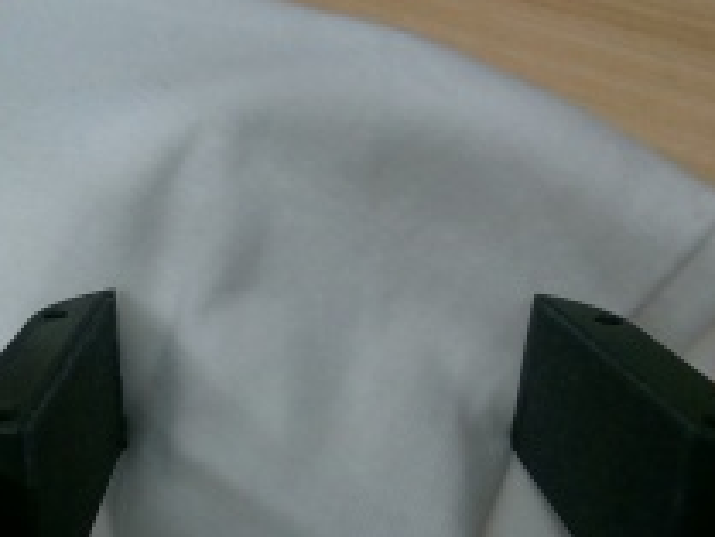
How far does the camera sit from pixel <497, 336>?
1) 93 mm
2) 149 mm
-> 1
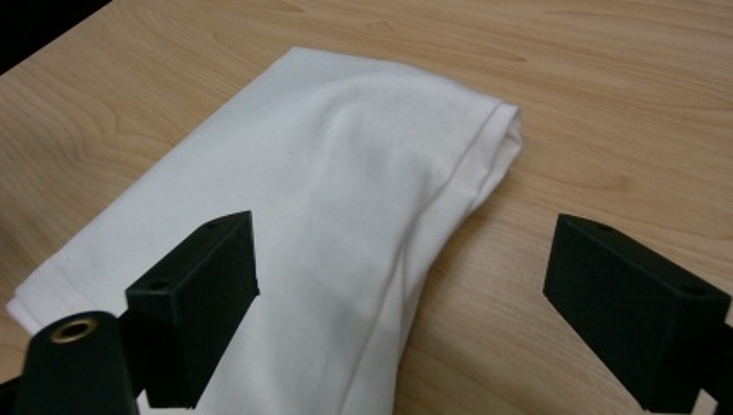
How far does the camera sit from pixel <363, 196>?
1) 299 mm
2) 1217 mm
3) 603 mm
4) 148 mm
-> 4
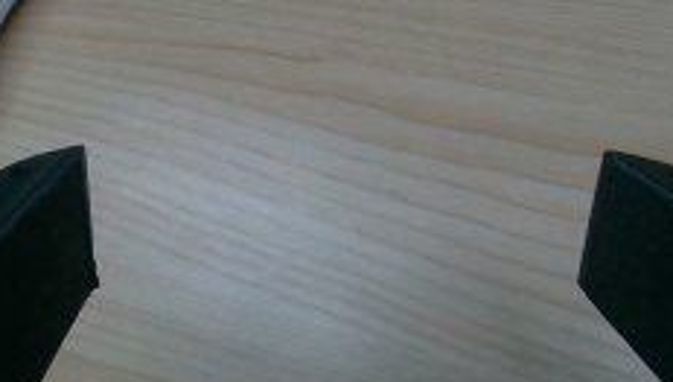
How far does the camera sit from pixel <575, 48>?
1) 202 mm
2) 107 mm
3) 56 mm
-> 1
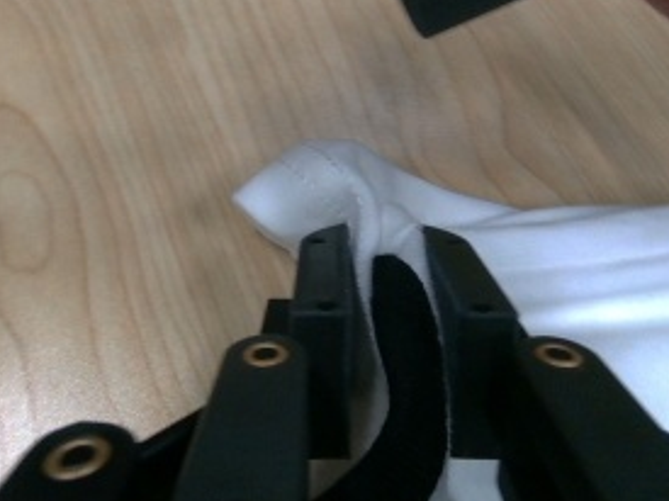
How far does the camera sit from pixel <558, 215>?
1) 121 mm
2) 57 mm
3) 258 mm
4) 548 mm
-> 1
